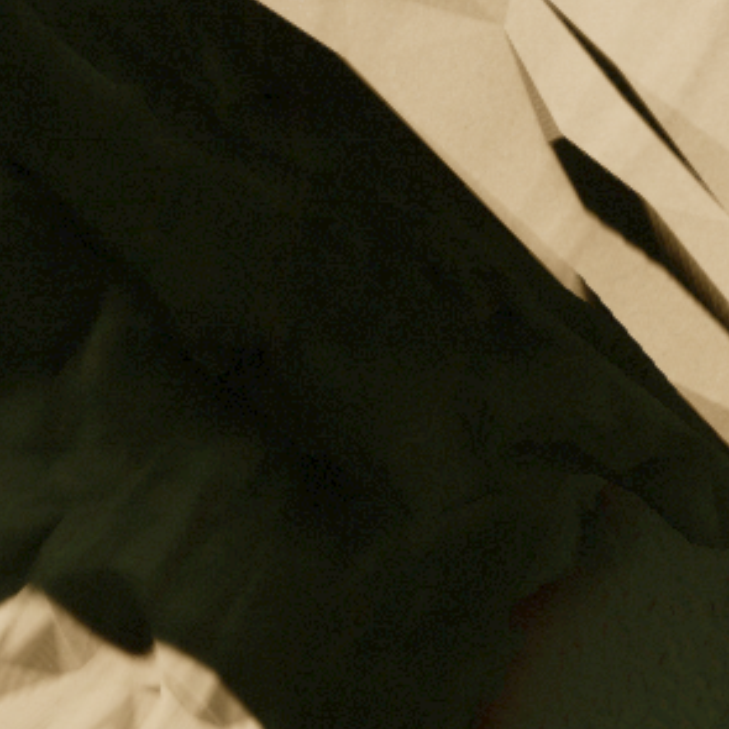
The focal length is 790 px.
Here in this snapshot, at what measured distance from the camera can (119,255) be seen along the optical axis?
10.3 m

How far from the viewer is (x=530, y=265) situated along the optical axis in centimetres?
620

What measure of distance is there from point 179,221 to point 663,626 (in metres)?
15.0

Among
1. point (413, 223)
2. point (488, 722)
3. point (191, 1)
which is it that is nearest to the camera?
point (191, 1)

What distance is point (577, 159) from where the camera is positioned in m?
4.93

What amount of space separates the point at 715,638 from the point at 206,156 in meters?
16.4

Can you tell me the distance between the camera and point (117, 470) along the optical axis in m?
10.7

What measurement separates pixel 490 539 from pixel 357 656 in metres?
3.07

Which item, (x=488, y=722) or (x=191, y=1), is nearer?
(x=191, y=1)

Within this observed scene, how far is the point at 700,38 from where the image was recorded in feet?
14.7

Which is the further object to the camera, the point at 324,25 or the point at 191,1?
the point at 191,1

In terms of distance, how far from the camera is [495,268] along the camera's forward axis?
7730mm

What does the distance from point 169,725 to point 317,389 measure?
186 inches

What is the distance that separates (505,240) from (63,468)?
698cm

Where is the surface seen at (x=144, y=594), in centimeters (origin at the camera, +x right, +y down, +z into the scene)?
(-273, 289, 1040)

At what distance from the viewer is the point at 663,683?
17886 millimetres

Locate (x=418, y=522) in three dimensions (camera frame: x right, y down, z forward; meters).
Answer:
(0.71, 1.94, 9.81)

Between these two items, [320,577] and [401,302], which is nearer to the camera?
[401,302]

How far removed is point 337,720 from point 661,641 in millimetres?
9821

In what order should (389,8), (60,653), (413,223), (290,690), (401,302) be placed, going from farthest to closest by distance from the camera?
(290,690)
(60,653)
(401,302)
(413,223)
(389,8)

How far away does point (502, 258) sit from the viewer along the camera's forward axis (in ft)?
20.9

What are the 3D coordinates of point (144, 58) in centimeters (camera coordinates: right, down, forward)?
(-193, -275, 716)

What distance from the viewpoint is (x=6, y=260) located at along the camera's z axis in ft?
35.0
